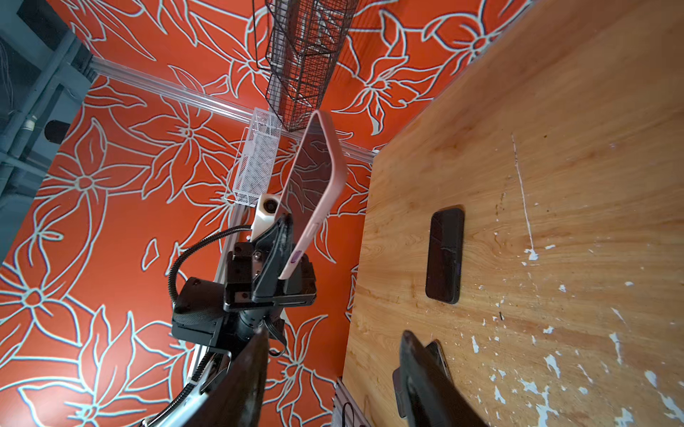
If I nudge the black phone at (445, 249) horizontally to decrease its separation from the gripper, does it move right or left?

left

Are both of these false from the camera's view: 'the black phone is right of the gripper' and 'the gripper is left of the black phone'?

no

